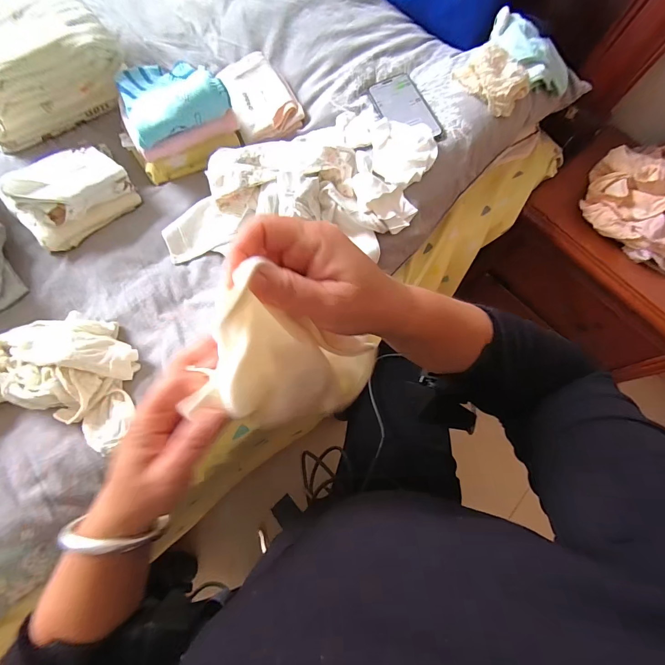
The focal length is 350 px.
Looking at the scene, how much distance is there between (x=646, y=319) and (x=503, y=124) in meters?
0.461

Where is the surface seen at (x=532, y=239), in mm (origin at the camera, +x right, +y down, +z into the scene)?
(468, -217, 807)

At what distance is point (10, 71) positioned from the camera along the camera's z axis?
48.2cm

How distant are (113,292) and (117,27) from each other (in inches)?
22.75

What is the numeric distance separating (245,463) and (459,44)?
932 mm

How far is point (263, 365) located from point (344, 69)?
0.673 meters

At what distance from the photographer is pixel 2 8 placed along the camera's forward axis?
50.5 centimetres

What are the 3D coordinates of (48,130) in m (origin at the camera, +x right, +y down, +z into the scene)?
(-0.470, -0.333, 0.570)

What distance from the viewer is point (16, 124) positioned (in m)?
0.524

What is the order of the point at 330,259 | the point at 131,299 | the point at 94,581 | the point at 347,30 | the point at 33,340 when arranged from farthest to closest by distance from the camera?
the point at 347,30
the point at 131,299
the point at 33,340
the point at 94,581
the point at 330,259

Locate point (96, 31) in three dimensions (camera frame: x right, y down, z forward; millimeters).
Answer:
(-359, -458, 525)

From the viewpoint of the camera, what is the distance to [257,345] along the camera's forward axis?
0.595 ft

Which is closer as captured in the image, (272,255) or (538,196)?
(272,255)

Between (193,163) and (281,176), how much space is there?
0.634ft

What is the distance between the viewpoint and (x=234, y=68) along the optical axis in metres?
0.643

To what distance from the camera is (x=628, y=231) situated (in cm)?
66.6

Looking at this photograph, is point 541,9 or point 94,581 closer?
point 94,581

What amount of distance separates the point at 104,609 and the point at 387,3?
1011mm

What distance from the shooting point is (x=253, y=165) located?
0.511 meters

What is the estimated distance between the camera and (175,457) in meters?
0.216

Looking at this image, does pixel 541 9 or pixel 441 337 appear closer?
pixel 441 337

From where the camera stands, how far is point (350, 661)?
0.165m

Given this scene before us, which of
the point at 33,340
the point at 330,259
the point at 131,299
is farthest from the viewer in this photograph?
the point at 131,299
